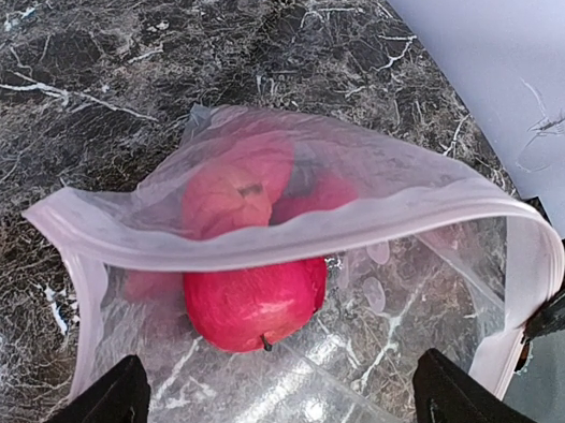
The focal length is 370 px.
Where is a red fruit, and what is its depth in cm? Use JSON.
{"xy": [248, 308], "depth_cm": 18.6}
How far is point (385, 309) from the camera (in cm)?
37.0
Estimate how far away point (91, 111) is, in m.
0.310
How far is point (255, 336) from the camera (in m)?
0.193
